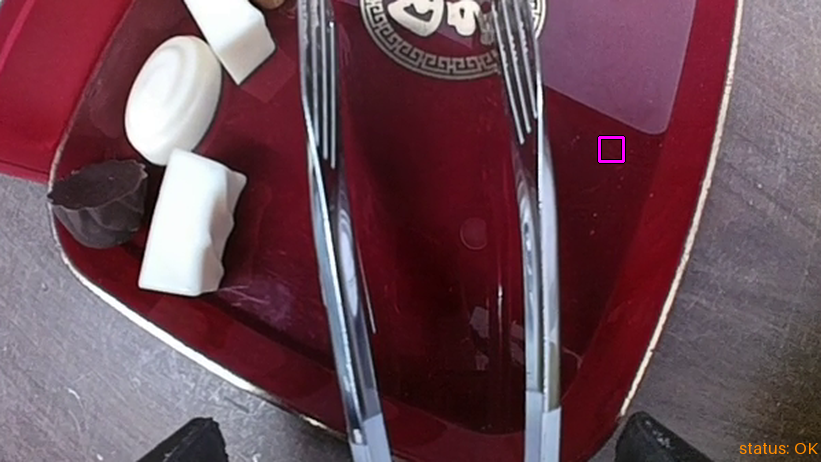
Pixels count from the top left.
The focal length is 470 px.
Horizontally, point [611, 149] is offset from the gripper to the right.
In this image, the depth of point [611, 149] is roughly twelve centimetres.
